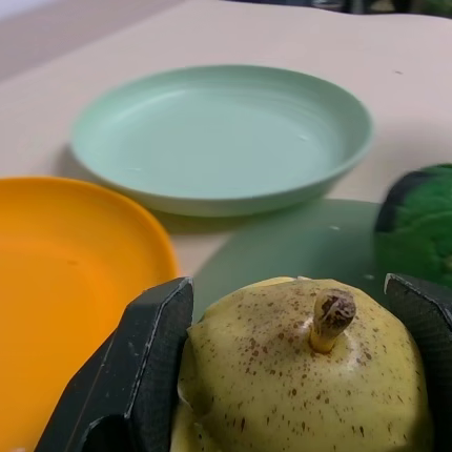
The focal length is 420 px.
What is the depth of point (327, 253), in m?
0.200
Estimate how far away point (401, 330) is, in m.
0.081
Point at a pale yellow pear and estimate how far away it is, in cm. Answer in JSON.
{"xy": [305, 410], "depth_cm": 6.5}
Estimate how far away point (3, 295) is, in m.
0.185
